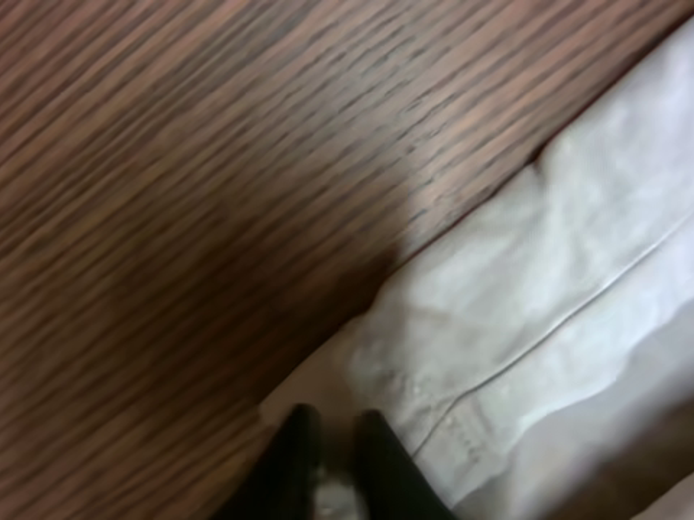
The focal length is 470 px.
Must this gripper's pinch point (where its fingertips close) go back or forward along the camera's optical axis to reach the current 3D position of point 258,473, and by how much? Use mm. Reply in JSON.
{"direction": "back", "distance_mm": 30}

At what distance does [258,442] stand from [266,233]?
55mm

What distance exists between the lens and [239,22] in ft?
0.355

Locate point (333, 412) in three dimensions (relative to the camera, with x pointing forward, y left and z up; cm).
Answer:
(11.2, 0.3, -3.6)

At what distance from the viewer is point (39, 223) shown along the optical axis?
0.114 meters

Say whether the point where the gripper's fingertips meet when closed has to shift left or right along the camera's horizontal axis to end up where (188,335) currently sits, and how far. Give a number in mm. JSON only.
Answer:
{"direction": "left", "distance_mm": 38}

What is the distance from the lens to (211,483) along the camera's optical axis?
123 mm

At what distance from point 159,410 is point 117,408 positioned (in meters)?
0.011

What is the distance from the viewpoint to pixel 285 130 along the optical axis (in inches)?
4.39

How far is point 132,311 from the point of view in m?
0.117

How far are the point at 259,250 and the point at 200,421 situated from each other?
4.8cm

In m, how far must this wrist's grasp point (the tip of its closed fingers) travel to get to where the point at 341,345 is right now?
0.023

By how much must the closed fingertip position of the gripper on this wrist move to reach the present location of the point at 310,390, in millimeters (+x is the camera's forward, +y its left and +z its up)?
(21, 7, 2)

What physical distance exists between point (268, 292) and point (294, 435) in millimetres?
46

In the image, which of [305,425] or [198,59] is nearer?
[305,425]

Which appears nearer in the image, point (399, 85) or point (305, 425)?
point (305, 425)

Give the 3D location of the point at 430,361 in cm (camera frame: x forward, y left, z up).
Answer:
(10.9, -1.9, -2.4)

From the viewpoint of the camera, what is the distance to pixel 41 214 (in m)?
0.114

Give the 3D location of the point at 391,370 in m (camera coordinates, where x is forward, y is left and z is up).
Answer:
(0.109, -0.010, -0.026)

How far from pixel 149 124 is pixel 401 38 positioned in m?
0.063

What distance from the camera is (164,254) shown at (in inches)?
4.53

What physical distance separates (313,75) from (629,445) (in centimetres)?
11.8

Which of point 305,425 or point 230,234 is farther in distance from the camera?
point 230,234

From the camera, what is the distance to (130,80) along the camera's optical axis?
11.0 cm

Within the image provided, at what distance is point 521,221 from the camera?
11.0 centimetres
